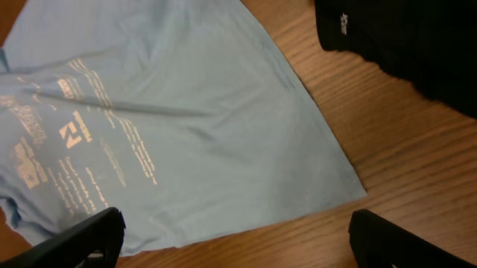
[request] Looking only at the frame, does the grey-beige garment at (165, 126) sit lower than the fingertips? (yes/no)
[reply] No
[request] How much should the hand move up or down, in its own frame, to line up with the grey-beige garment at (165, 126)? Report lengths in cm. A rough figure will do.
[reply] Down by 6 centimeters
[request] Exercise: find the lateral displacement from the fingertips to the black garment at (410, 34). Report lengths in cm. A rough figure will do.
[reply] Right by 15 centimeters
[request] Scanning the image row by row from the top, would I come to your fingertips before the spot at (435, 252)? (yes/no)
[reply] Yes
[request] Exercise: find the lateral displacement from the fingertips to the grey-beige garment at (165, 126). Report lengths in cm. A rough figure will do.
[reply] Left by 10 centimeters
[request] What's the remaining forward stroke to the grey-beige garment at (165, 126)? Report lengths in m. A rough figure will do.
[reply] About 0.24 meters
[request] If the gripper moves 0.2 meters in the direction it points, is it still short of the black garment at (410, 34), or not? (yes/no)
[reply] No
